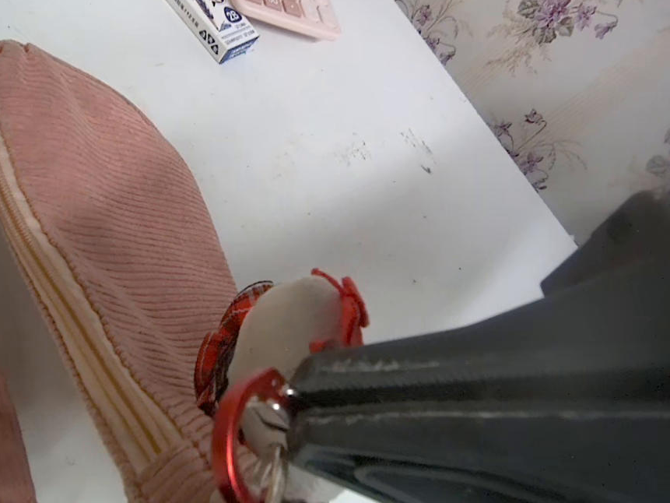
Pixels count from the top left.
Tell me if pixel x=517, y=421 is beyond 0.2 m from the camera.
No.
Using depth, how far is pixel x=450, y=245 from pixel x=517, y=421 in m? Tell me briefly.
approx 0.416 m
Is the distance from the camera to pixel x=418, y=414 smaller than the distance from the camera to pixel x=510, y=256?
Yes.
Depth to pixel x=562, y=128, please. Use m. Tell me briefly.
Estimated at 0.721 m.
In this picture, how far from the camera is pixel x=233, y=78 in m? Tell me briefly.
Maybe 0.415 m.
Say the depth of pixel x=287, y=222. Use m. Tell me briefly.
About 0.385 m from the camera.
Compute the depth of pixel x=450, y=245 in camera coordinates. Use m. Answer in a sentence.
That's 0.508 m.
How long would a straight line from pixel x=562, y=128 to pixel x=418, y=414 be in m? Tell me briefly.
Approximately 0.699 m.
